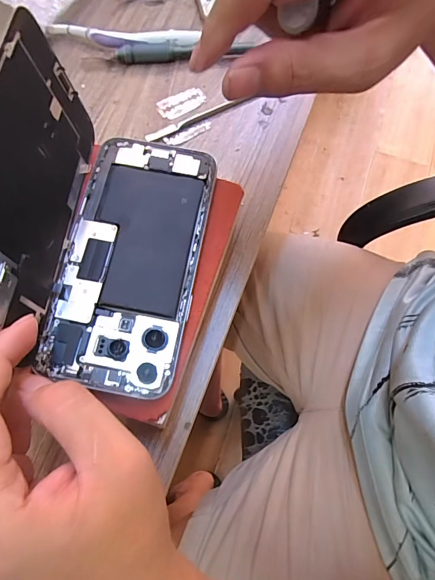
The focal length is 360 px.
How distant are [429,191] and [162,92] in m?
0.335

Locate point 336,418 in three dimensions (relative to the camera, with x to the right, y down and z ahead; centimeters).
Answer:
(12.5, 14.0, 38.6)

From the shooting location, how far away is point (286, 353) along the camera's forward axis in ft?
1.450

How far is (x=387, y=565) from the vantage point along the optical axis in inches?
12.17

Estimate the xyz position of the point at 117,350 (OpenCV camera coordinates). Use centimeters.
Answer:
(-5.4, 3.4, 18.8)

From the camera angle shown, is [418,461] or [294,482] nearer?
[418,461]

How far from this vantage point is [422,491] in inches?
11.63

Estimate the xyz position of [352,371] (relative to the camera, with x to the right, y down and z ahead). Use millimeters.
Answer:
(141, 91, 393)

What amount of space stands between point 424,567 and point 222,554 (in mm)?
183

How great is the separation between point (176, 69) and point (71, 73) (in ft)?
0.299

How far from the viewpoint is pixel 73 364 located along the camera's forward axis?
0.600 ft

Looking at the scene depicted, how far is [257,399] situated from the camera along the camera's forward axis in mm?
520

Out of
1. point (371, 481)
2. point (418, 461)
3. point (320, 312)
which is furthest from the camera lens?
point (320, 312)

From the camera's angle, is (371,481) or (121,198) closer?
(121,198)

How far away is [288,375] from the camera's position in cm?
43.6

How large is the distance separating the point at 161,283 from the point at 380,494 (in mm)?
288

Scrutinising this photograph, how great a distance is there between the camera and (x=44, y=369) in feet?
0.588

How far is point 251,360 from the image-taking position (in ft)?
1.610

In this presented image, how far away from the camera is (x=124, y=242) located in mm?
217

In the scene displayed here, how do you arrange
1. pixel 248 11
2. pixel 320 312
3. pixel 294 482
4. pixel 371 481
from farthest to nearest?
pixel 320 312 > pixel 294 482 > pixel 371 481 > pixel 248 11

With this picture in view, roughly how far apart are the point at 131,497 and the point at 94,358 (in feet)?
0.251

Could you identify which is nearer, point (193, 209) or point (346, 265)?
point (193, 209)

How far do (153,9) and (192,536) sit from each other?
0.536m
